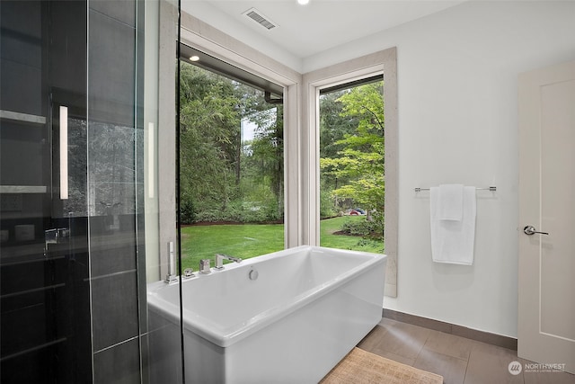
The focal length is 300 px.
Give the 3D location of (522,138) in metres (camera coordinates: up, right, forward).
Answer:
(0.37, 1.64, 2.13)

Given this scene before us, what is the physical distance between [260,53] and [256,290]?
217 cm

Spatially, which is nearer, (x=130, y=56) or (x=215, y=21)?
(x=130, y=56)

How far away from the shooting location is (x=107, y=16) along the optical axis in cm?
64

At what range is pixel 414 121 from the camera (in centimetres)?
271

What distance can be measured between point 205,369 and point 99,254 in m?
0.89

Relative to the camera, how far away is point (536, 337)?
2.09m

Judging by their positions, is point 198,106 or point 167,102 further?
point 198,106

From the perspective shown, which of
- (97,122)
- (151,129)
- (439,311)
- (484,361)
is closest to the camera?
(97,122)

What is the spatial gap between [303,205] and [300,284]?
922 mm

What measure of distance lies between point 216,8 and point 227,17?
0.42 feet

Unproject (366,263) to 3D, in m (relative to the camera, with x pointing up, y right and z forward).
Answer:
(-0.56, 0.61, 2.37)

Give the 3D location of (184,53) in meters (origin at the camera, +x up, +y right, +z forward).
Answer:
(1.11, -0.82, 2.44)

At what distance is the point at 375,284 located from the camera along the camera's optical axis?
8.18 feet

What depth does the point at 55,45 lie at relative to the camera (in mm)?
554

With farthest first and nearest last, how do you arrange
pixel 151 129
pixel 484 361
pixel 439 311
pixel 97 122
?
1. pixel 439 311
2. pixel 484 361
3. pixel 151 129
4. pixel 97 122

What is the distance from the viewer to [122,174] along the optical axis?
69cm

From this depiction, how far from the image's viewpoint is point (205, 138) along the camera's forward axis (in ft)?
8.55

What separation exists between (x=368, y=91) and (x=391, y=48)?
0.45m

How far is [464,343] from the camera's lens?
2377mm

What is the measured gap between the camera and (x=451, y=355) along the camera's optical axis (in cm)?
221

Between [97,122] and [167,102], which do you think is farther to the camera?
[167,102]

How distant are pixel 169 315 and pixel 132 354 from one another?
0.11 m
